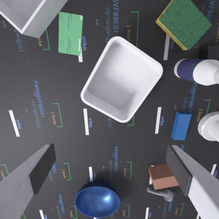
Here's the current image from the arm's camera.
camera-nearest of the block at (180, 125) and the bolt at (166, 193) - The block
the point at (145, 146) depth (from camera) - 0.446 meters
measured distance the card at (70, 33) to the block at (180, 125) - 0.382 meters
